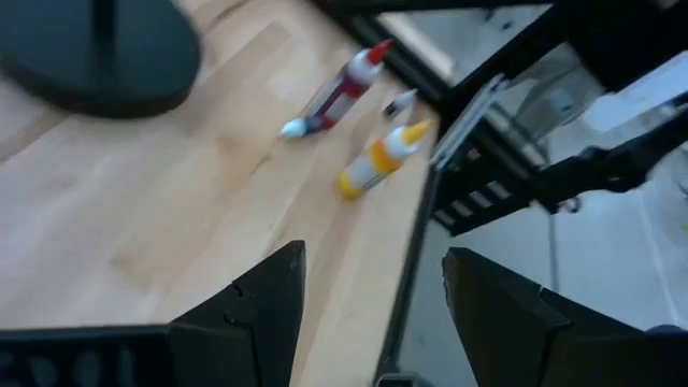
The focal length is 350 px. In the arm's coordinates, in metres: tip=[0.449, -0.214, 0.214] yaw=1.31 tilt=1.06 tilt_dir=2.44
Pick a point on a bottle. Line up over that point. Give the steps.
Bottle: at (376, 165)
Spot straight below the gripper: (192, 341)
Error right in the picture ≈ 0.114 m
Error up in the picture ≈ 0.161 m
Picture right, in the arm's axes = (cos(yaw), sin(yaw)) = (cos(1.31), sin(1.31)) = (0.258, 0.966)
Picture up, in the arm's axes = (-sin(yaw), cos(yaw)) = (-0.966, 0.258)
Move = error right * picture right + error up * picture up = 0.114 * (0.258, 0.966) + 0.161 * (-0.966, 0.258) = (-0.126, 0.152) m
New position = tip + move = (0.449, -0.214) + (-0.126, 0.152) = (0.323, -0.062) m
Length of the move = sqrt((-0.126)^2 + 0.152^2) = 0.197 m
Lined up already (within 0.02 m)? 0.197 >= 0.02, so no
